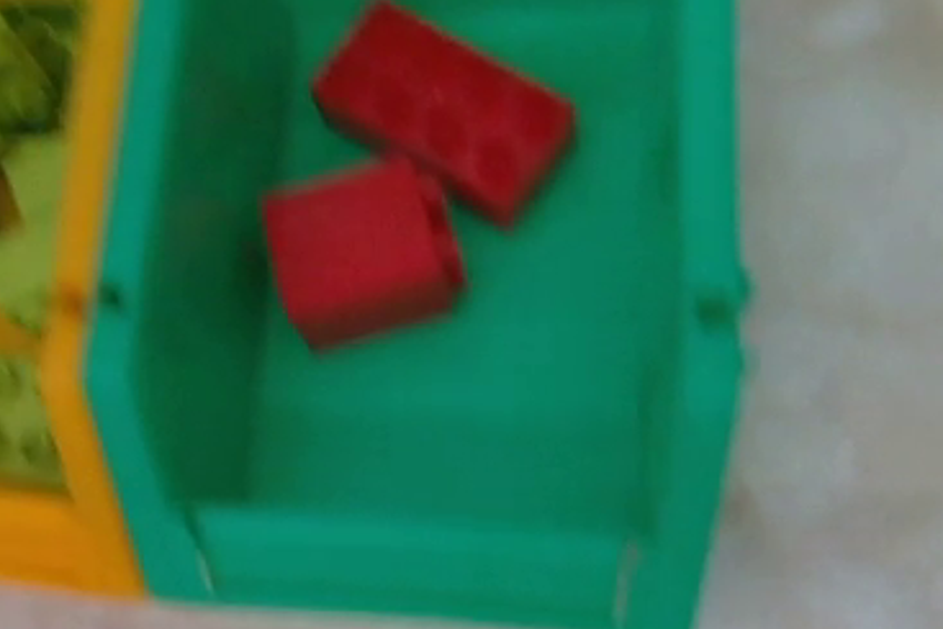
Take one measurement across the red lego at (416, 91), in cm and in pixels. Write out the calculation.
Actual size ≈ 6.4 cm
Endpoints: (342, 47), (548, 171)
Apparent size = sqrt((548 - 342)^2 + (171 - 47)^2) = 240 px
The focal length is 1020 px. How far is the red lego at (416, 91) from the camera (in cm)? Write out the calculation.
Distance = focal length * actual size / apparent size = 1020 * 6.4 / 240 = 27.2 cm
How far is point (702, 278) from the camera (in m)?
0.174
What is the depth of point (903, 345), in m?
0.239
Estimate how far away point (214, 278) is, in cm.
23.4
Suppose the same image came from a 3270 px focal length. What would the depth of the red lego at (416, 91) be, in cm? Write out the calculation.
Distance = focal length * actual size / apparent size = 3270 * 6.4 / 240 = 87.2 cm
